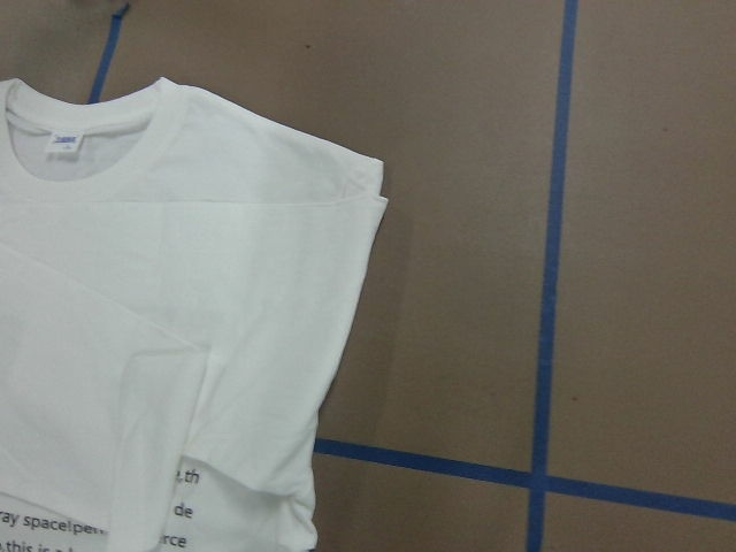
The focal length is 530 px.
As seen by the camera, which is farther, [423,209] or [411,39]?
[411,39]

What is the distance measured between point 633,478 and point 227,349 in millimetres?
292

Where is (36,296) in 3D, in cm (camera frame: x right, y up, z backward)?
(-26.7, -1.8, -42.5)

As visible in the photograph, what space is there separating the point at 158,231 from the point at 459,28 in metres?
0.301

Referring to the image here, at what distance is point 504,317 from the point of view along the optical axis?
0.379m

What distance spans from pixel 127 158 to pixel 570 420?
0.405 m

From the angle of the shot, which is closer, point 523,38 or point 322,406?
point 322,406

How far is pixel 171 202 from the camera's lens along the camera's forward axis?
435mm

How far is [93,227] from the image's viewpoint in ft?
1.437

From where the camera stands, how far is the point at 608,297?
374 mm

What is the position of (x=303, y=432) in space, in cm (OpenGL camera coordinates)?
(-4.4, -10.5, -35.2)

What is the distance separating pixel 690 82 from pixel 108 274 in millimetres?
480

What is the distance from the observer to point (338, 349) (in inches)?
14.34

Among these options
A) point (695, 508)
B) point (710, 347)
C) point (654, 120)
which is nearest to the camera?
point (695, 508)

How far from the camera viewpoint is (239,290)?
0.409 meters

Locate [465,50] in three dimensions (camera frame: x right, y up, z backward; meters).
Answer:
(0.079, 0.185, -0.439)

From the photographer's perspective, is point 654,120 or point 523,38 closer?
point 654,120

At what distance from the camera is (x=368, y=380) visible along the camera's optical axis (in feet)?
1.246

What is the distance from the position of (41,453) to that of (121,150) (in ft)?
0.816

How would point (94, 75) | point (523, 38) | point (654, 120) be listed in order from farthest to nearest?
point (94, 75) > point (523, 38) > point (654, 120)

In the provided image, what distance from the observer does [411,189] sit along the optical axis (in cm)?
41.4

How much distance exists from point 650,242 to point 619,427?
133 mm

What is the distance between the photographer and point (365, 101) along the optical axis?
43.8 cm
